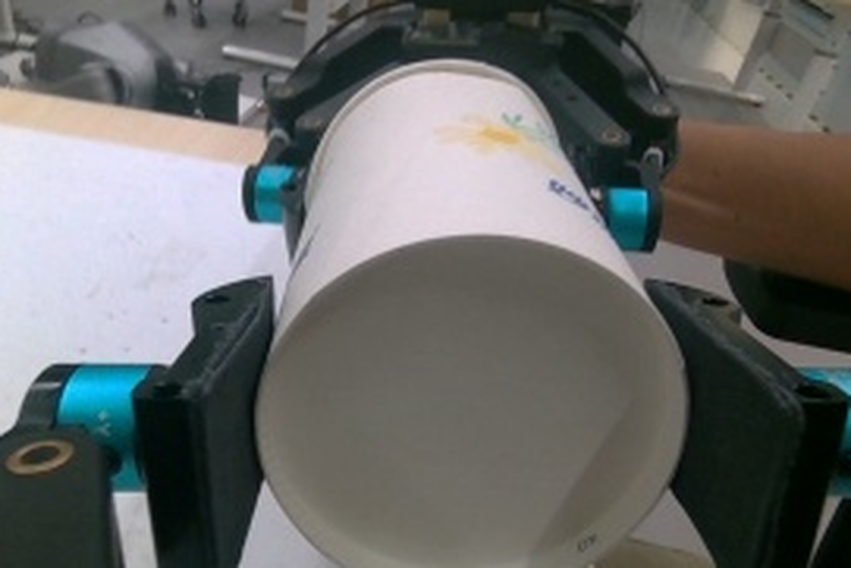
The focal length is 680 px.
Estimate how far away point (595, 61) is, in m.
0.205
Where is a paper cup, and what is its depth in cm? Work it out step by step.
Location: (472, 396)
Edge pixels: (263, 445), (613, 249)
Apparent size = sqrt((613 - 263)^2 + (445 - 249)^2) = 401 px
Actual size ≈ 4.9 cm
Depth = focal length * actual size / apparent size = 680 * 4.9 / 401 = 8.3 cm
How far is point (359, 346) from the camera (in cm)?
8.1
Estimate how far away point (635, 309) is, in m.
0.080
